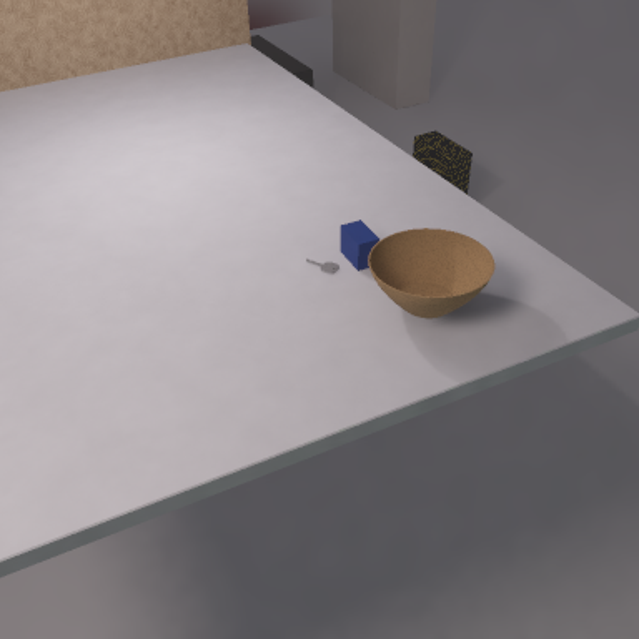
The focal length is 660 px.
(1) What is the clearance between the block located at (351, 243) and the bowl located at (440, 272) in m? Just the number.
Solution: 0.040
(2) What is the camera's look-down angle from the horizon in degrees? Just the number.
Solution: 39
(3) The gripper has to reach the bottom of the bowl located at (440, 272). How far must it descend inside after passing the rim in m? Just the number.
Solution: 0.070
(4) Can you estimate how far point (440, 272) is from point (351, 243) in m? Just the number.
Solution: 0.148
